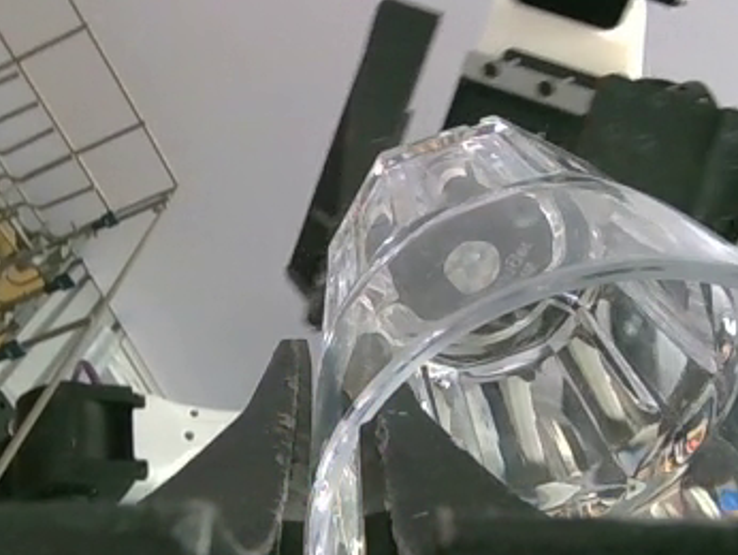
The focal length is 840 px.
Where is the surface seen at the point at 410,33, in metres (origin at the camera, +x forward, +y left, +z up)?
(0.266, -0.013, 0.079)

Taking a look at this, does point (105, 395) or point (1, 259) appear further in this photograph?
point (1, 259)

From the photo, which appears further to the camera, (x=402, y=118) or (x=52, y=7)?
(x=52, y=7)

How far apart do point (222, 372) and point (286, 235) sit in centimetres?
16.7

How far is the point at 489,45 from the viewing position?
0.29 metres

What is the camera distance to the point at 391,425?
10.2 cm

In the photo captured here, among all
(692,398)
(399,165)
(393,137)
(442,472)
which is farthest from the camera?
(393,137)

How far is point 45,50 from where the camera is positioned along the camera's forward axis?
0.65 m

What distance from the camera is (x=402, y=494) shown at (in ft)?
0.27

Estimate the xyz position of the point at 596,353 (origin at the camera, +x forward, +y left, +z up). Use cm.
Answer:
(16.2, -4.4, -1.4)

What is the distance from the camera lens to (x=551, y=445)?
0.17 meters

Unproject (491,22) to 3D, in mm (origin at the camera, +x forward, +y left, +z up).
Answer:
(294, -43, 91)

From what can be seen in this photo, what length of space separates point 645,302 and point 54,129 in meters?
0.62

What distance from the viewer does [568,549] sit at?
0.03m

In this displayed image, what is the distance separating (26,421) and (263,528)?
1.459 ft

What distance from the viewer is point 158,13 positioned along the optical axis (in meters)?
0.66

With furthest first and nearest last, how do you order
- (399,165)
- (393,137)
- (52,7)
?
(52,7)
(393,137)
(399,165)

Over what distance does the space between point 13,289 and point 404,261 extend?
592 mm

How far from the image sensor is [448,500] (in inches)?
3.15

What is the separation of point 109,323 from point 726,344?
0.73m

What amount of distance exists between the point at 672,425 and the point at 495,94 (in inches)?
6.38

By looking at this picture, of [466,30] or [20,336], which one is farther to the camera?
[466,30]

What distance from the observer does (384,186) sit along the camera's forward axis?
0.572 feet
